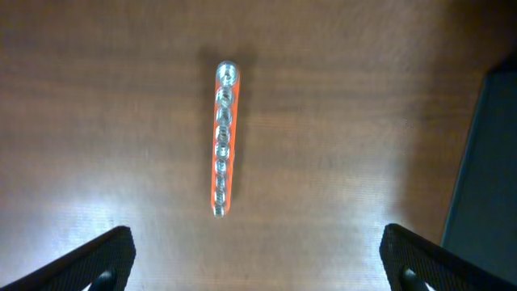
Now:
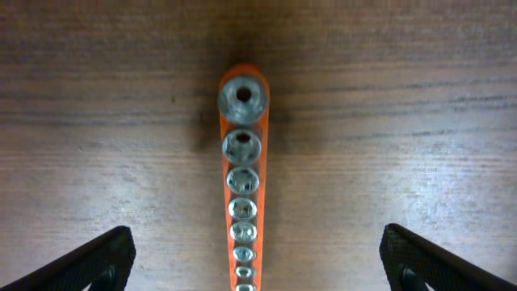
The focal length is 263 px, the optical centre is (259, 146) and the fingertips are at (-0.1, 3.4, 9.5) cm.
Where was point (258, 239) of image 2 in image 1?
[230, 161]
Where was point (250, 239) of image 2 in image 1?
[225, 157]
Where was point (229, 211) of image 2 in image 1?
[215, 136]
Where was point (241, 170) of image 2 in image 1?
[223, 112]
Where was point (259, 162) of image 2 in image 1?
[233, 109]
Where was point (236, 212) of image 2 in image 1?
[219, 136]
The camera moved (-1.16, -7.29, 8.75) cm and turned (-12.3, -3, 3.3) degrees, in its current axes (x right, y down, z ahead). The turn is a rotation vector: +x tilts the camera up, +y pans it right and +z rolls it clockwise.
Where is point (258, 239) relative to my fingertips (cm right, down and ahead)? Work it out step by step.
In image 1: (230, 161)
Lens distortion: small
Without the rotation = (230, 161) rotated by (12.3, 3, -3.3) degrees = (243, 106)
Disparity in y = 106 - 239 = -133 px
Pixels from centre = 106 - 146 = -40 px
Depth = (focal length * move down - pixels from centre * move ahead) / disparity = (263 * (-7.29) - (-40) * 8.75) / (-133) = (-1917.27 - (-350)) / (-133) = -1567.27 / (-133) = 11.8 cm
Right of the camera = (x - centre x) * depth / focal length = (258 - 259) * 11.8 / 263 = 0.0 cm
Down from the camera = (y - centre y) * depth / focal length = (239 - 146) * 11.8 / 263 = 4.2 cm
Offset = (right, down, depth) - fingertips = (0.0, 4.2, 11.8) - (-0.1, 3.4, 9.5) = (0.1, 0.8, 2.3) cm
Between the fingers? no
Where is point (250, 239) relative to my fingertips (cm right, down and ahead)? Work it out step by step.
In image 1: (225, 157)
Lens distortion: small
Without the rotation = (225, 157) rotated by (12.3, 3, -3.3) degrees = (238, 102)
Disparity in y = 102 - 239 = -137 px
Pixels from centre = 102 - 146 = -44 px
Depth = (focal length * move down - pixels from centre * move ahead) / disparity = (263 * (-7.29) - (-44) * 8.75) / (-137) = (-1917.27 - (-385)) / (-137) = -1532.27 / (-137) = 11.2 cm
Right of the camera = (x - centre x) * depth / focal length = (250 - 259) * 11.2 / 263 = -0.4 cm
Down from the camera = (y - centre y) * depth / focal length = (239 - 146) * 11.2 / 263 = 4.0 cm
Offset = (right, down, depth) - fingertips = (-0.4, 4.0, 11.2) - (-0.1, 3.4, 9.5) = (-0.3, 0.6, 1.7) cm
Between the fingers? maybe
